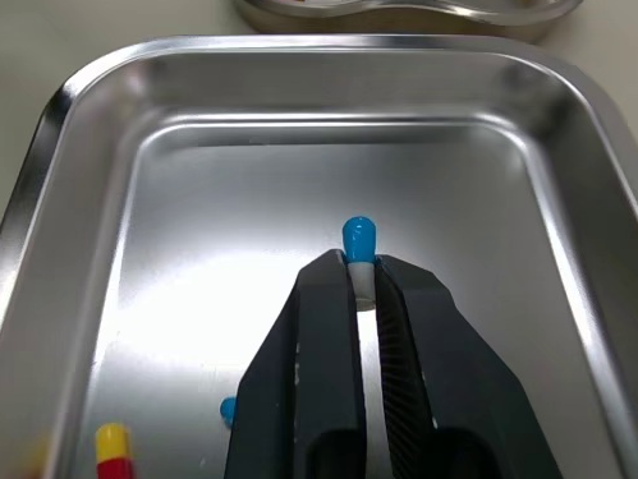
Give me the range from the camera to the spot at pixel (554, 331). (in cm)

16.5 cm.

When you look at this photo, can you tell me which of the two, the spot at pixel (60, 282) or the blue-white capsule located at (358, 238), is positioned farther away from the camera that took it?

The spot at pixel (60, 282).

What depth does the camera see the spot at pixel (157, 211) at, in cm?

18.8 cm.

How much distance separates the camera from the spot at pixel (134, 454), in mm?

143 mm.

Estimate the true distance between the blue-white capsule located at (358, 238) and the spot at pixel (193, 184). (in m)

0.105 m.

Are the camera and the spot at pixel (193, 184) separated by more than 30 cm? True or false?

False.

